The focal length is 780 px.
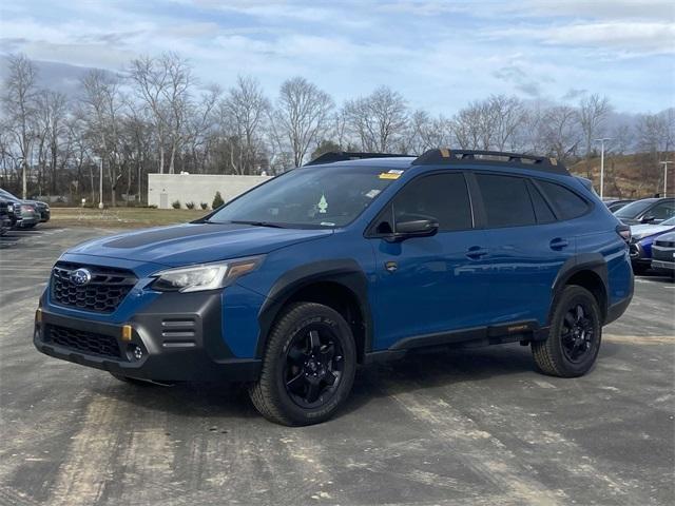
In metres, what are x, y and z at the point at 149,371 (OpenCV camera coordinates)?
(-1.12, 0.71, 4.63)

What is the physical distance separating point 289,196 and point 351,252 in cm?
112

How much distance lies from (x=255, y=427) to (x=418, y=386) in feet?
5.66

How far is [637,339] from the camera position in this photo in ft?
28.9

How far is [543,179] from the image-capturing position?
6.90 metres

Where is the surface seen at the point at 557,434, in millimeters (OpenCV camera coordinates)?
(1451, 1201, 5125)

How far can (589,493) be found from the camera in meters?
4.12

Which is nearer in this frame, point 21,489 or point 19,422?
point 21,489

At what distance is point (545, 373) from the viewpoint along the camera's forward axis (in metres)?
6.87

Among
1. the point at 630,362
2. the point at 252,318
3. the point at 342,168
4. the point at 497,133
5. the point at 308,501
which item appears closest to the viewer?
the point at 308,501

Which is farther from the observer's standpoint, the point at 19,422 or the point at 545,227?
the point at 545,227

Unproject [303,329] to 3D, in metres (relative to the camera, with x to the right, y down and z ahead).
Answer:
(-0.22, 0.49, 4.97)

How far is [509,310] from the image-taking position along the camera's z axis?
20.3ft

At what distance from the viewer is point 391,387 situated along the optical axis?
6.24 meters

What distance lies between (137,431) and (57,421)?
63 cm

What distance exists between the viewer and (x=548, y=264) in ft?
21.2

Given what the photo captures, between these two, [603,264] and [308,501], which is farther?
[603,264]

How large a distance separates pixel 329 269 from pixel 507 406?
6.08 ft

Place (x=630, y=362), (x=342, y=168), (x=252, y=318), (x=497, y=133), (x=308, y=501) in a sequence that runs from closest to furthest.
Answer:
(x=308, y=501) → (x=252, y=318) → (x=342, y=168) → (x=630, y=362) → (x=497, y=133)

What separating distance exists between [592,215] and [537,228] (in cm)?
94

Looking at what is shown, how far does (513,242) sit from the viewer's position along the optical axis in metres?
6.21

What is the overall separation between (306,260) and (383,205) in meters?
0.87

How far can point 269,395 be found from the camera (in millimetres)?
4852
